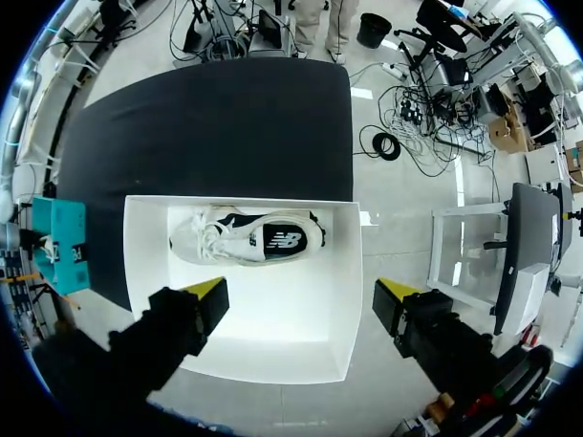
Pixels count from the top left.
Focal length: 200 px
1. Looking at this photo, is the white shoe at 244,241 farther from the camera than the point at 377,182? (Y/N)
N
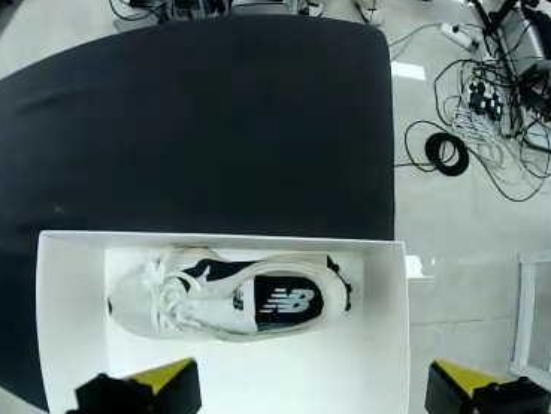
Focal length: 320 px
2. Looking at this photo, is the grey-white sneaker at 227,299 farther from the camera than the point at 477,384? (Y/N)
Y
